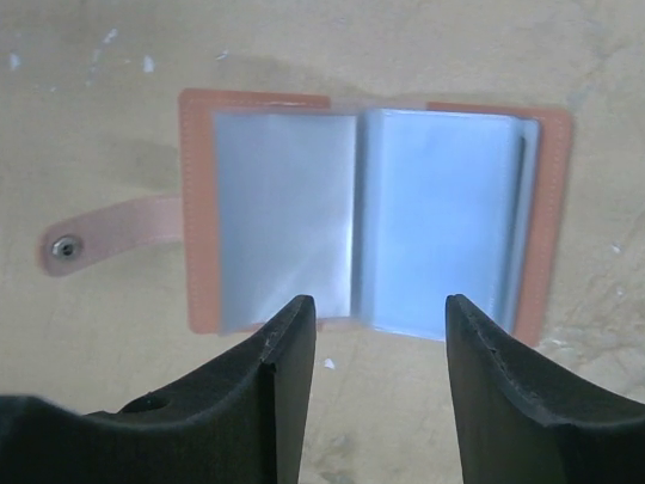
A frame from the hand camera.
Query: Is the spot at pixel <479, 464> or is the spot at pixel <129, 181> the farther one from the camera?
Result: I think the spot at pixel <129, 181>.
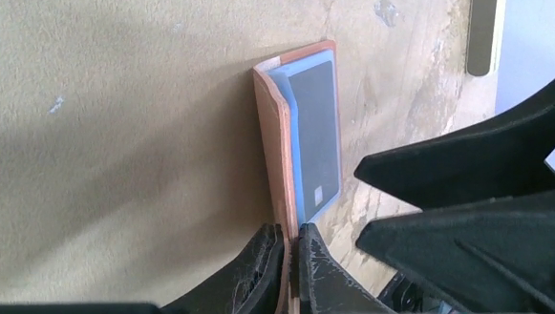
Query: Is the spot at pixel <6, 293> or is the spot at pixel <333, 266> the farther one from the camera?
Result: I think the spot at pixel <6, 293>.
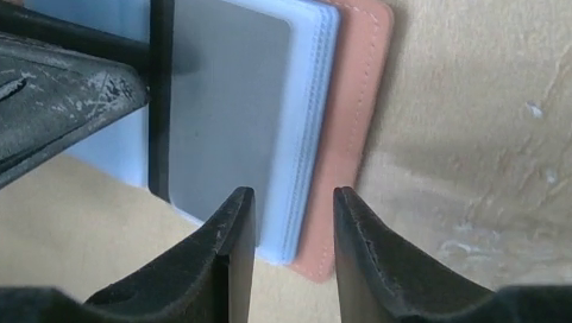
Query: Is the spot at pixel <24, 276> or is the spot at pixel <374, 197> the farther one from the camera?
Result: I think the spot at pixel <24, 276>.
